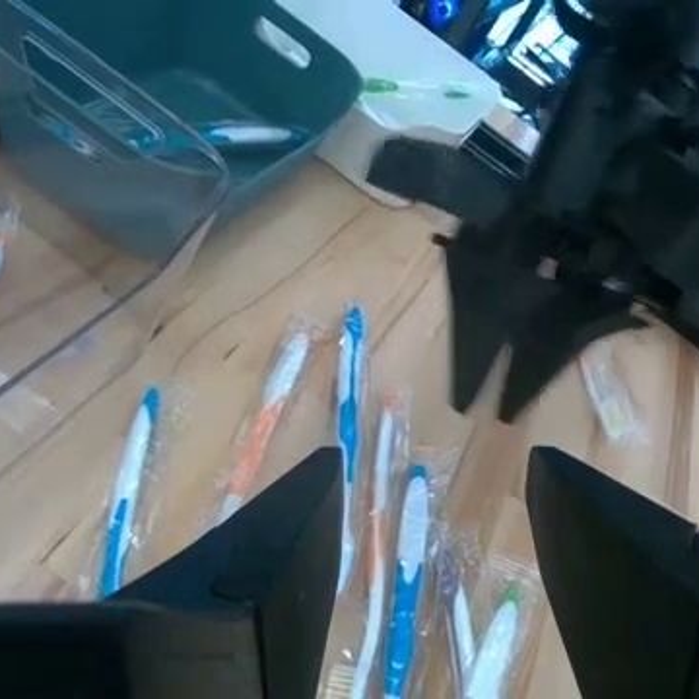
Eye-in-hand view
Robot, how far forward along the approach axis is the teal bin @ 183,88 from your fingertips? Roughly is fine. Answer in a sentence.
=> The approach-axis offset between the TCP and the teal bin @ 183,88 is 39 centimetres.
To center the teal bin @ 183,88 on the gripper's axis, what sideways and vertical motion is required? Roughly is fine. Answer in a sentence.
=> To line the gripper up with the teal bin @ 183,88 in its own frame, it should move 16 centimetres to the left and 8 centimetres up.
